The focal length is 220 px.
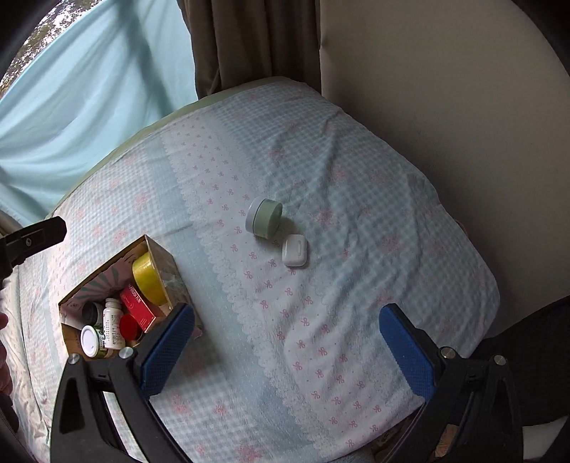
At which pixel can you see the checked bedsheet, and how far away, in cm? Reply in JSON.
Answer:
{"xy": [356, 171], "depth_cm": 45.4}

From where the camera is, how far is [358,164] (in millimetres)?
462

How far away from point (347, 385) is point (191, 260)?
36.9 cm

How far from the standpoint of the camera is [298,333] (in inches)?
13.54

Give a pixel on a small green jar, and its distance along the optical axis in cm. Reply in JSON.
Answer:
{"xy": [265, 217], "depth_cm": 36.0}

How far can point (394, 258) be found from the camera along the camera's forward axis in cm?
37.6

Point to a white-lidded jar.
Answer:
(90, 340)

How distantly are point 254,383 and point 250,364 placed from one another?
35 millimetres

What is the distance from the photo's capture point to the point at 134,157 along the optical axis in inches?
20.48

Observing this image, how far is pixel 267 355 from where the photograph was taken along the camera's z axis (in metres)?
0.330

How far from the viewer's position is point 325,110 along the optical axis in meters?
0.556

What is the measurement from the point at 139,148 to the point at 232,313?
59.2 centimetres

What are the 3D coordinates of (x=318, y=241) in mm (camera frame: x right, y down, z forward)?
(60, -5, 405)

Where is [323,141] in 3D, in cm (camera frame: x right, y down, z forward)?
(9.2, -25.2, 49.3)

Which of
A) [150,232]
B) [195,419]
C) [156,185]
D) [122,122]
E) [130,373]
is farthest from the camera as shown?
[122,122]

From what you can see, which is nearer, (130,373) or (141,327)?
(130,373)

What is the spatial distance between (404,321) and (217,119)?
2.188ft

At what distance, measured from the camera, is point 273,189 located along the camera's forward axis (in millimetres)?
449

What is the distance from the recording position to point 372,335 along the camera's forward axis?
32.6 centimetres

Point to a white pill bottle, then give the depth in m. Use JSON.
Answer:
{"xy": [113, 324], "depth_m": 0.311}

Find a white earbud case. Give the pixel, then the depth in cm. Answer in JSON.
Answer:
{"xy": [295, 250], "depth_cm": 38.6}

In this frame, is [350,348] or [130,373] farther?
[350,348]
